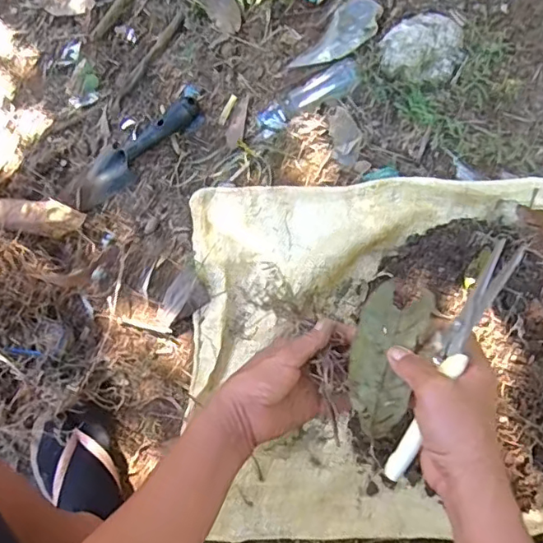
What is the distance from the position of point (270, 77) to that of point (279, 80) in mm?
14

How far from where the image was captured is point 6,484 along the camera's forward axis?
0.43 m

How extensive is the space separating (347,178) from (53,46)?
0.50 meters

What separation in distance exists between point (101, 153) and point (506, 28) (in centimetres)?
59.6

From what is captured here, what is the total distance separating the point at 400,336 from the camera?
1.393 feet

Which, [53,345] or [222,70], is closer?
[53,345]

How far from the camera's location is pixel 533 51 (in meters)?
0.76

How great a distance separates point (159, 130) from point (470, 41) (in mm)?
445

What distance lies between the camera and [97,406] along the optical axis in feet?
2.29

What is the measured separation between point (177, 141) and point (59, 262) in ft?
0.78

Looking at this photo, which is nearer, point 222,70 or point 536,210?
point 536,210

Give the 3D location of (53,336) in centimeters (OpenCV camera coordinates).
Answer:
(-28.2, 8.4, 71.2)

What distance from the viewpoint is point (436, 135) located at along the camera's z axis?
2.422 ft

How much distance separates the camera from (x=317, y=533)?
64.6 cm

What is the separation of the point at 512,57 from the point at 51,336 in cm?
72.6

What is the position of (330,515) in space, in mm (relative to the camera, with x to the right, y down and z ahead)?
(70, 290, 655)

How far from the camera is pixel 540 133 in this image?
0.74 meters

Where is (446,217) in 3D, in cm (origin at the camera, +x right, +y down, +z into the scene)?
(23.2, -7.1, 73.0)

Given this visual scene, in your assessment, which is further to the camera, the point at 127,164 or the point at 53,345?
the point at 127,164

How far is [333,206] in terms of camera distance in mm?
734

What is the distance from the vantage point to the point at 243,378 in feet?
1.41
